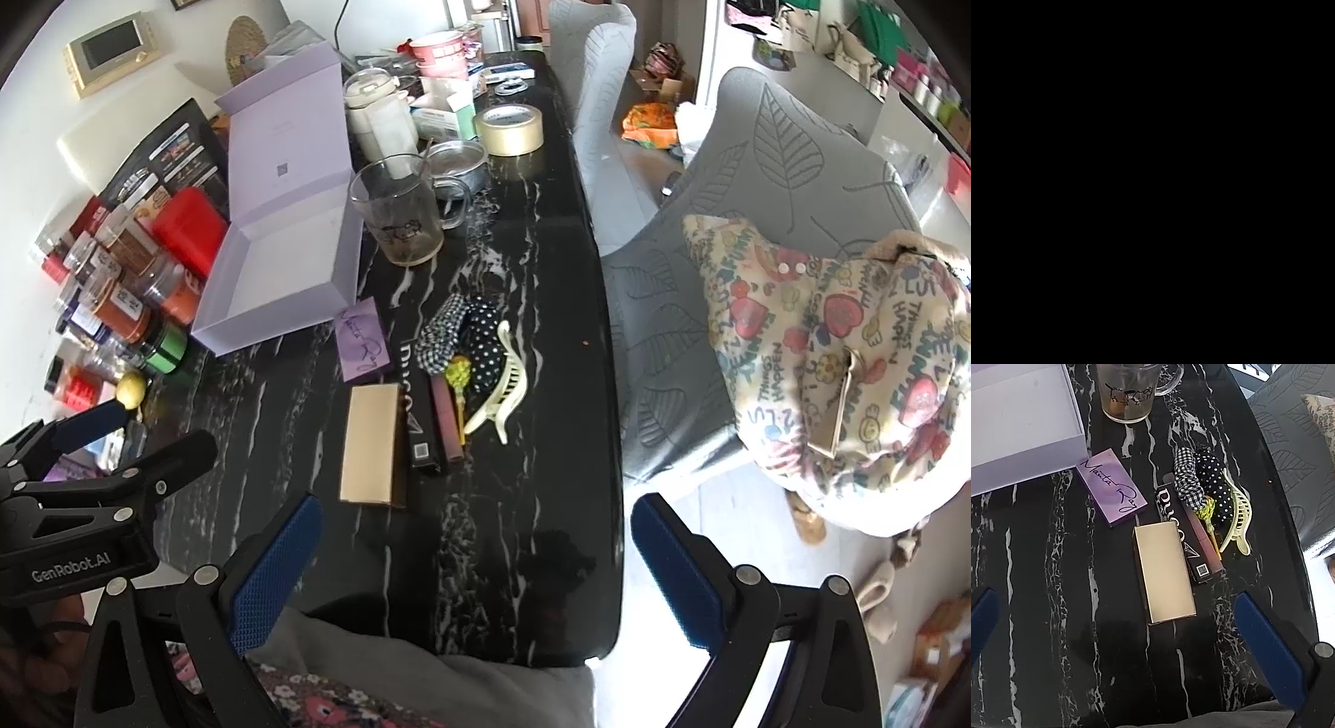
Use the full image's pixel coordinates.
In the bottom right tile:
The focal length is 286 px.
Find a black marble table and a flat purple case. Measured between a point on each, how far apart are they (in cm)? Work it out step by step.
Black marble table: at (1067, 562), depth ≈ 31.4 cm
Flat purple case: at (1112, 488), depth ≈ 33.4 cm
Gap across the image ≈ 9.8 cm
Depth gap = 33.4 - 31.4 = 2.0 cm
Total distance = √(gap across the image² + depth gap²) = √(9.8² + 2.0²) = 10.0 cm
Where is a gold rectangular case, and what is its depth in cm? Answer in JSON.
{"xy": [1163, 572], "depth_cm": 27.0}
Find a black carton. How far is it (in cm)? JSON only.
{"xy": [1184, 530], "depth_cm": 30.1}
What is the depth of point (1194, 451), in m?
0.376
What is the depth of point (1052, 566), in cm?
31.3
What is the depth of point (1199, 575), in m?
0.279
